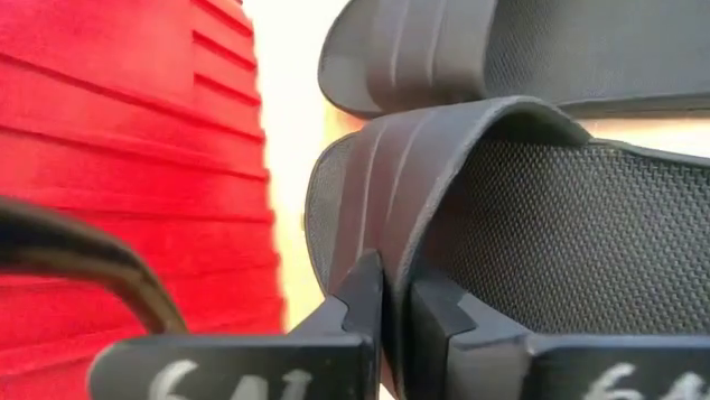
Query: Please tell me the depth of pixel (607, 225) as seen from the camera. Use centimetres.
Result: About 11.2 cm.
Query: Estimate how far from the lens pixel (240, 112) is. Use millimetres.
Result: About 272 mm.
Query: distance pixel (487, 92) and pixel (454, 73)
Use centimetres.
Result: About 1.8 cm.
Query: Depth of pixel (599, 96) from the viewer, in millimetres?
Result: About 138 mm.
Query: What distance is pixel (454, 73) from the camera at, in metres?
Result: About 0.149 m.
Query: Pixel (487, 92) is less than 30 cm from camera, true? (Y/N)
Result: Y.
